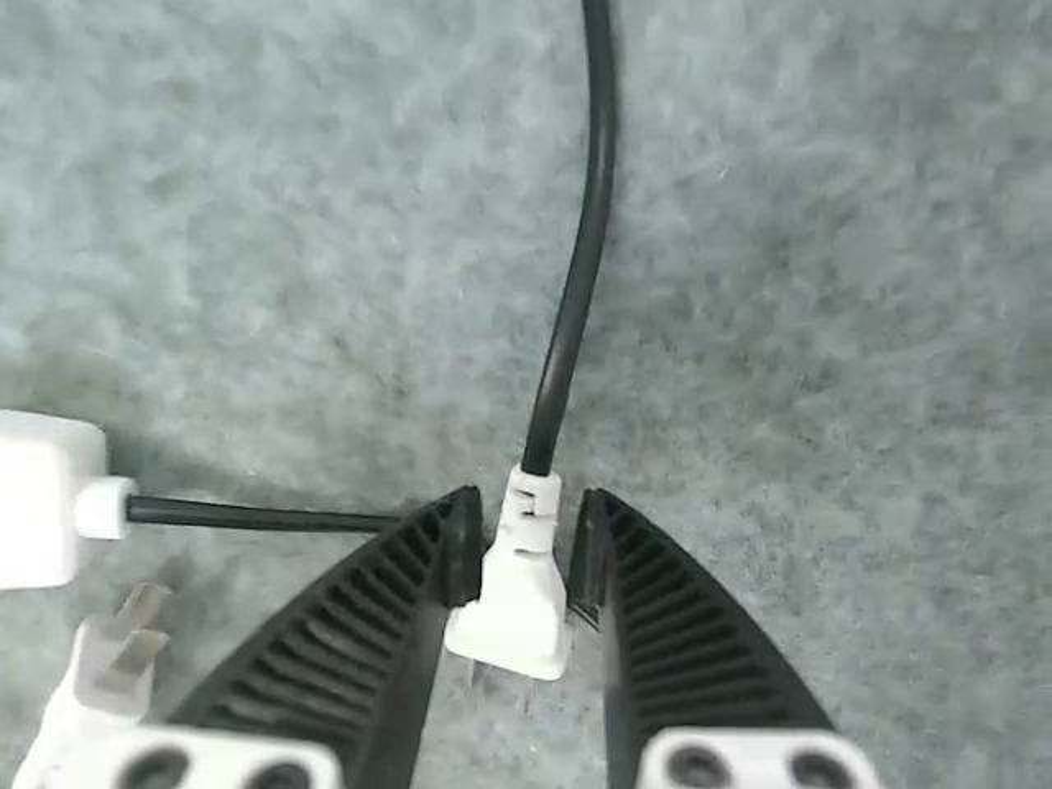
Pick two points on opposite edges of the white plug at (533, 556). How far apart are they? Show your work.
True span ≈ 3.8 cm
Opposite edges: (500, 667), (558, 475)
Apparent span = sqrt((558 - 500)^2 + (667 - 475)^2) = 201 px
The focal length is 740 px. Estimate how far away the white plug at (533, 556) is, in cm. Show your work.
Distance = focal length * true span / apparent span = 740 * 3.8 / 201 = 14.0 cm
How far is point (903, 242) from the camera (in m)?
0.136
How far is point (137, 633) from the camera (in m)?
0.147
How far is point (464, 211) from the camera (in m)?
0.136
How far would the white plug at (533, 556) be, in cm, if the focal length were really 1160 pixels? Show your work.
Distance = focal length * true span / apparent span = 1160 * 3.8 / 201 = 21.9 cm
